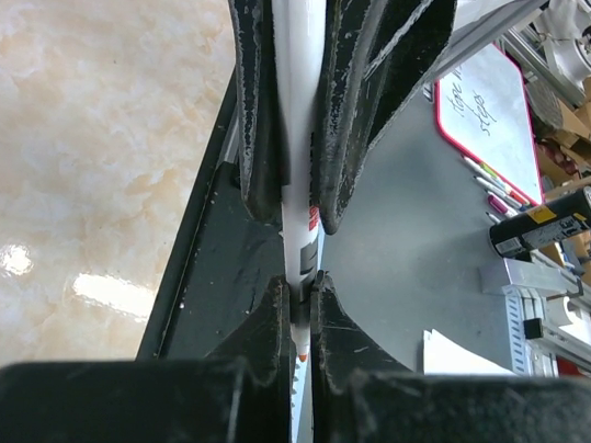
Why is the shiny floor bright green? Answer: It isn't green; it's beige
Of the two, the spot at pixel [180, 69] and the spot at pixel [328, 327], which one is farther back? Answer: The spot at pixel [180, 69]
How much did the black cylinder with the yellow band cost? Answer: Can't tell from the photo
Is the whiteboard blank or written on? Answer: Written on
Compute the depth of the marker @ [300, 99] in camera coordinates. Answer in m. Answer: 0.093 metres
